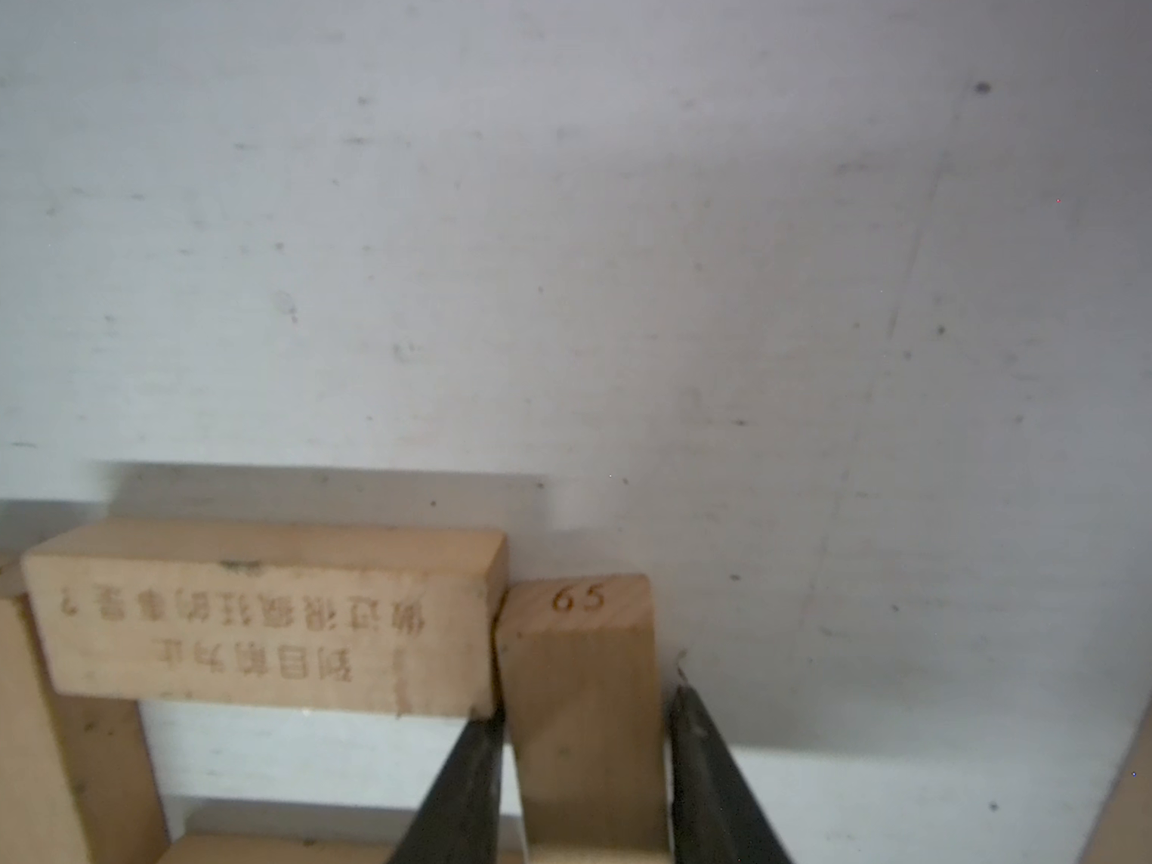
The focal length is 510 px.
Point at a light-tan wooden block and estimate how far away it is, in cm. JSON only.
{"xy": [180, 610], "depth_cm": 7.7}
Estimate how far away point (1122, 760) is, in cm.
9.2
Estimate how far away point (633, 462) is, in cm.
8.0
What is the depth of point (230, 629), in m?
0.077
